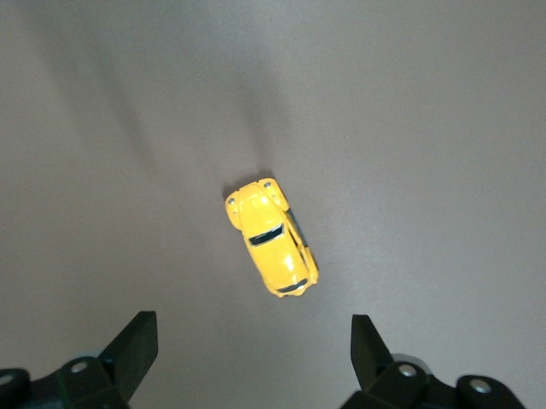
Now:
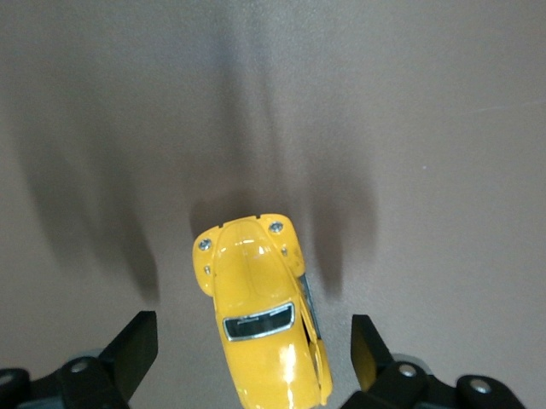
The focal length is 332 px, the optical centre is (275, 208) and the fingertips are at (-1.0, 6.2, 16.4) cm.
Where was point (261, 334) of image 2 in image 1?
[268, 241]
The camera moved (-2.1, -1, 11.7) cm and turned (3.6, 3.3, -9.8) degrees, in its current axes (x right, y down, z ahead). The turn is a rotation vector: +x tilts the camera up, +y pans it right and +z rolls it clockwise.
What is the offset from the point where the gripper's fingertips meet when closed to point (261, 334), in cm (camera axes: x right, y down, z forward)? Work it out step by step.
Same point in image 1: (268, 241)
Lens distortion: small
Corrected for the turn = (268, 241) rotated by (-3.6, -3.3, 9.8) degrees = (241, 259)
Disparity in y = 259 - 334 = -75 px
Pixels from centre = 259 - 208 = 51 px
Depth = (focal length * move down - pixels from centre * move ahead) / disparity = (332 * (-1) - 51 * 11.7) / (-75) = (-332 - 596.7) / (-75) = -928.7 / (-75) = 12.4 cm
Right of the camera = (x - centre x) * depth / focal length = (261 - 275) * 12.4 / 332 = -0.5 cm
Down from the camera = (y - centre y) * depth / focal length = (334 - 208) * 12.4 / 332 = 4.7 cm
From the fingertips = (right, down, depth) - fingertips = (-0.5, 4.7, 12.4) - (-1.0, 6.2, 16.4) = (0.5, -1.5, -4.0) cm
Between the fingers? maybe
